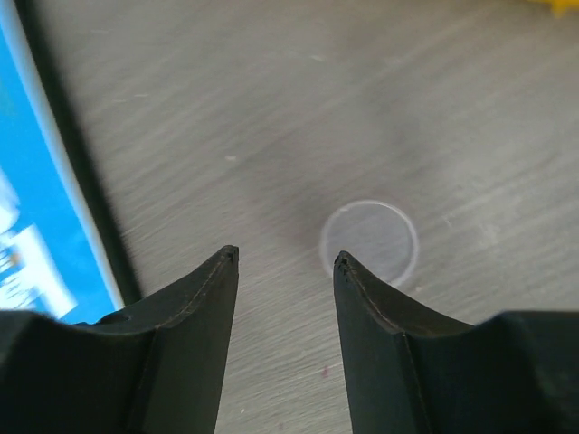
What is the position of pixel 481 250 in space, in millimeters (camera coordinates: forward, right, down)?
(234, 127, 23)

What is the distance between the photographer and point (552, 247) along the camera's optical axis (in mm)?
224

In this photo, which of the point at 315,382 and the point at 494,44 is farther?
the point at 315,382

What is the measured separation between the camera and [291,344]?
10.73 inches

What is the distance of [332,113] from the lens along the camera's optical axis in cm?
24.8

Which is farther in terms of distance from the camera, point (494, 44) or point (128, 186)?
point (128, 186)

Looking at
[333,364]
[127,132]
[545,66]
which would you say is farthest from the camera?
[127,132]

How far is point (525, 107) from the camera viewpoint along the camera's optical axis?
0.723ft

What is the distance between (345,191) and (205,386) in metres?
0.18

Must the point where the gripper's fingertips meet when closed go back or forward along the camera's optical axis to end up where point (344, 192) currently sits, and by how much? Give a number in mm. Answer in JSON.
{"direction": "forward", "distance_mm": 102}

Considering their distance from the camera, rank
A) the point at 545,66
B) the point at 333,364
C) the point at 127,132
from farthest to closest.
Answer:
the point at 127,132
the point at 333,364
the point at 545,66

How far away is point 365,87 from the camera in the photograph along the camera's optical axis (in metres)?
0.24

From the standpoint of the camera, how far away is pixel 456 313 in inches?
9.53

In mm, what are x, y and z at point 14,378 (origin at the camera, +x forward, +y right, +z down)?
(35, -27, 16)

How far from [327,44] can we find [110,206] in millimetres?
214

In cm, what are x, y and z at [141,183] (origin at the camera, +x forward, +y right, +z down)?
(28.9, -12.2, -2.7)

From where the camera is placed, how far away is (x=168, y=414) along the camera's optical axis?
0.238ft

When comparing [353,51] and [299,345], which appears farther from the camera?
[299,345]

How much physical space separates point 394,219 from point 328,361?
11.8 cm

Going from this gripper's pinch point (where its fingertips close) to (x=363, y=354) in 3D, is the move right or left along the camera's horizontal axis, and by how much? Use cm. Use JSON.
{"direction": "right", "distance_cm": 2.1}

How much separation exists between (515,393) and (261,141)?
24.2 cm

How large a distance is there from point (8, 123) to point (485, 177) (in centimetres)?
37.7

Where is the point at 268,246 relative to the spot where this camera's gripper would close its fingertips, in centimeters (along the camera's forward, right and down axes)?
(12.0, -1.4, 0.5)

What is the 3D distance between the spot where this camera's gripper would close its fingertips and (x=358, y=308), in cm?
5.7

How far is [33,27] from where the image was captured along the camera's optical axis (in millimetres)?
283

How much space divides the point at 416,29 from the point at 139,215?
0.25 m

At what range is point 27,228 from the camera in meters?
0.30
